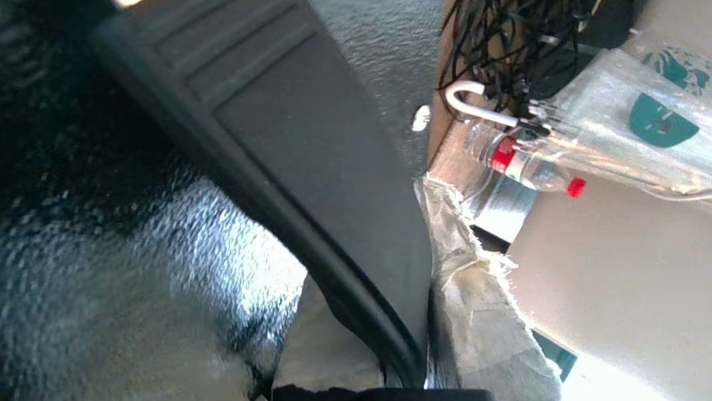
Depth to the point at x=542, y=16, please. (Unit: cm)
About 65.4 centimeters

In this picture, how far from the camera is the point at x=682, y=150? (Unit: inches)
About 19.0 inches

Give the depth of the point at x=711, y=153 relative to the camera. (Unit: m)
About 0.474 meters

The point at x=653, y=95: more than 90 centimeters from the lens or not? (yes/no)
No

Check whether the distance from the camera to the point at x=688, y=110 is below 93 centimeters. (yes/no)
Yes

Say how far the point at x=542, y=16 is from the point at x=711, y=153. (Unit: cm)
About 31.7 centimeters

